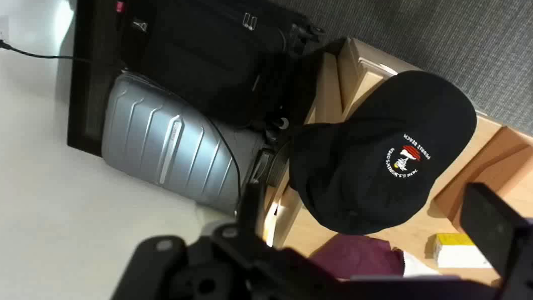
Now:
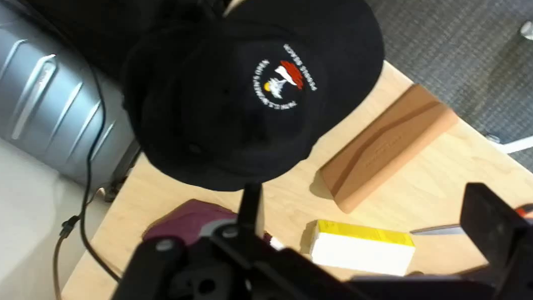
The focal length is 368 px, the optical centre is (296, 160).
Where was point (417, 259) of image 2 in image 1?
hidden
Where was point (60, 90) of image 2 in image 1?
[188, 141]
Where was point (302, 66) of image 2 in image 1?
[418, 145]
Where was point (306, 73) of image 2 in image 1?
[421, 149]
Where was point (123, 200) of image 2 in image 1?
[290, 241]
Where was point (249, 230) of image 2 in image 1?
on the gripper
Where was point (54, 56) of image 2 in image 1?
[179, 116]
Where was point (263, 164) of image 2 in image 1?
[399, 215]
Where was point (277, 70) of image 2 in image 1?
[401, 153]
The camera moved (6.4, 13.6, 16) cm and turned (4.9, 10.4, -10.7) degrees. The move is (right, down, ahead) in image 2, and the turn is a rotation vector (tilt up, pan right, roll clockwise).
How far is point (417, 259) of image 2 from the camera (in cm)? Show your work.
Match in image 1: hidden, so can't triangulate
Depth ≈ 53.8 cm
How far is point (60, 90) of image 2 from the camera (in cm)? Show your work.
Match in image 1: (188, 141)
Lens distortion: small
Without the rotation = (188, 141) rotated by (-4.9, -10.4, 10.7) degrees = (114, 145)
Parallax in y = 145 - 90 = 55 px
Pixels from centre = 145 - 160 = -15 px
Depth = (focal length * move down - pixels from centre * move ahead) / parallax = (368 * 13.6 - (-15) * 16) / 55 = (5004.8 - (-240)) / 55 = 5244.8 / 55 = 95.4 cm
